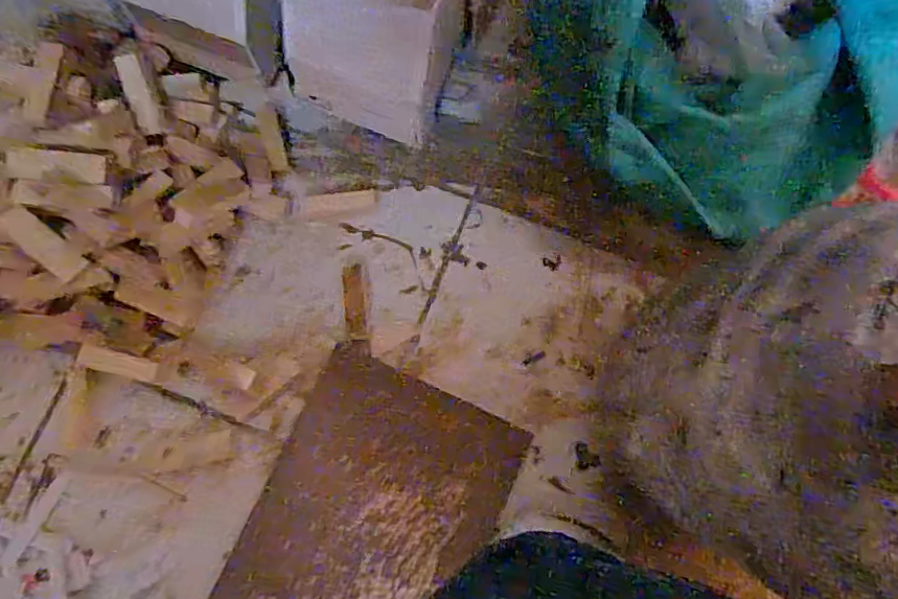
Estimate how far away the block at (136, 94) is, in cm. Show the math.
Edges: (122, 53), (159, 135)
Real span ≈ 8.5 cm
Span in the image = √((159 − 122)² + (135 − 53)²) = 90 px
Focal length ≈ 600 px
Distance from the camera = focal length × real span / span in the image = 600 × 8.5 / 90 = 56.7 cm
